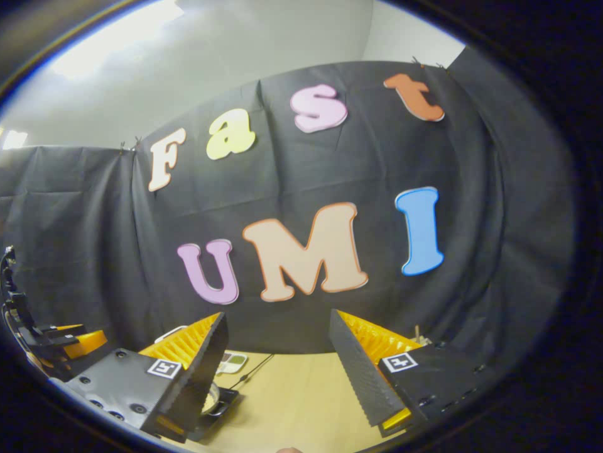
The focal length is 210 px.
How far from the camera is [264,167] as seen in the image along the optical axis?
63.9 centimetres

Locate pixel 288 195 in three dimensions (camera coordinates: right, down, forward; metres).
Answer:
(-0.039, -0.111, 0.624)

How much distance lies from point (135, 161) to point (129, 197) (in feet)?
0.807

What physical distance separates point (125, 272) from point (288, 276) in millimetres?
957

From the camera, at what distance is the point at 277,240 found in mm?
647

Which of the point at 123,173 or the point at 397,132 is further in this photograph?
the point at 123,173

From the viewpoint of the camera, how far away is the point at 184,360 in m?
0.067

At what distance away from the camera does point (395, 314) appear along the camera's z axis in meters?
0.602

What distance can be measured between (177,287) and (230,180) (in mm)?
603

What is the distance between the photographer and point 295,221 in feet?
2.061

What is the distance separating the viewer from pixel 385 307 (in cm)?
60.5

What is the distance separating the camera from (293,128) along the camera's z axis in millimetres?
608

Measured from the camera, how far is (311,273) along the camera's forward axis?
2.078 feet

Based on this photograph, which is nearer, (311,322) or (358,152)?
(358,152)

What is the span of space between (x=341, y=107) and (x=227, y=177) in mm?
499

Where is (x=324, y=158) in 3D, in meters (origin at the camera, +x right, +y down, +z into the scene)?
(0.076, -0.240, 0.595)

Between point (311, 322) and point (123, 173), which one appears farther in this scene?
point (123, 173)

